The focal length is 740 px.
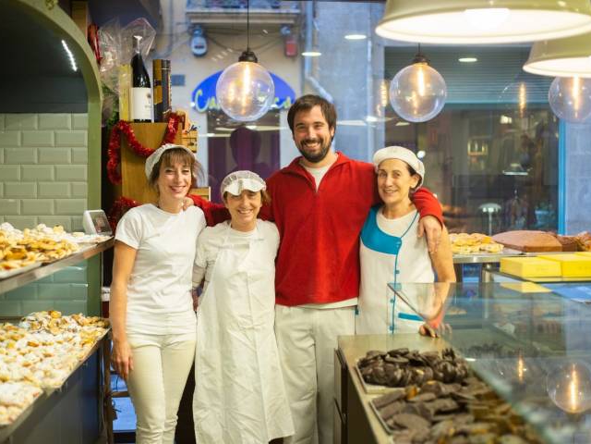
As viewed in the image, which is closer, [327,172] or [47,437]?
[47,437]

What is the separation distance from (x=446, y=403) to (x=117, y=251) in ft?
5.80

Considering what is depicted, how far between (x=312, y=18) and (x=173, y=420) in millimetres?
6075

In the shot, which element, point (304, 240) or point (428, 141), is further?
point (428, 141)

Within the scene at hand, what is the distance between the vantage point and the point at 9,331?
3.30 m

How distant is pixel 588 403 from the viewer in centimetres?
226

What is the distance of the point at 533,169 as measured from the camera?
350 inches

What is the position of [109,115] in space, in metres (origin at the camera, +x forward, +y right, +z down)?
(4.49, -1.13, -0.65)

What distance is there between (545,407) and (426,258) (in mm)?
1719

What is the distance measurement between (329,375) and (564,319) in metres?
1.41

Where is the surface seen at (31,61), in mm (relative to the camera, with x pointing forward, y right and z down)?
(3941, -1411, -857)

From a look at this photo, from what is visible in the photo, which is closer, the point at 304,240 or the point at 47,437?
the point at 47,437

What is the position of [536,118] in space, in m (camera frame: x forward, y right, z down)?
(8.82, 2.85, -1.22)

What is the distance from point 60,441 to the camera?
10.8 feet

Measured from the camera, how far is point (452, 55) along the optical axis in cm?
865

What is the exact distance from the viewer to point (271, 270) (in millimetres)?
3659

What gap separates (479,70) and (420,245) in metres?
5.63

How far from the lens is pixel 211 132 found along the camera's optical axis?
8484mm

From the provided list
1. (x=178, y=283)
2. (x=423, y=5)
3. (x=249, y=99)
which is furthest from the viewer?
(x=249, y=99)

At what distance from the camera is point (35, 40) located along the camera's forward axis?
3.69 meters

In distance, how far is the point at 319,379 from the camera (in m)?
3.80

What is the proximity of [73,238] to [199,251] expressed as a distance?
1.97 ft

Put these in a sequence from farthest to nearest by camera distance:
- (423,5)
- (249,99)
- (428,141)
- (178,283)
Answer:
(428,141) > (249,99) > (178,283) > (423,5)
